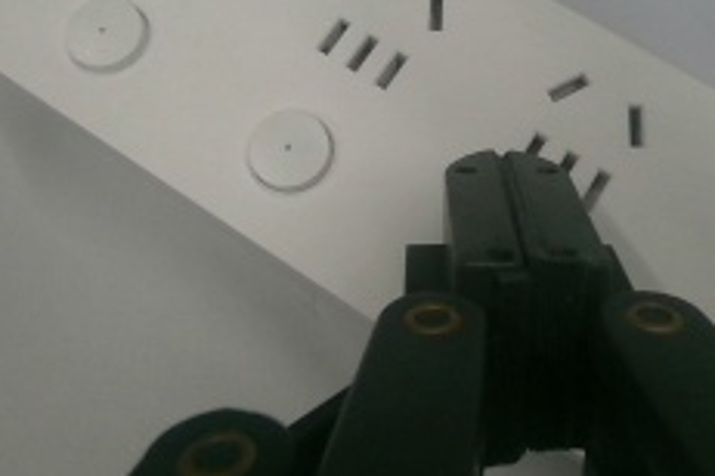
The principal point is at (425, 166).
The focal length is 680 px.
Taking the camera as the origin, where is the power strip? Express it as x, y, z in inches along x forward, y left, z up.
(4.9, 1.0, 0.8)
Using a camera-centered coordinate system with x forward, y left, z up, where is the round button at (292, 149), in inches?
(4.6, 0.9, 0.1)
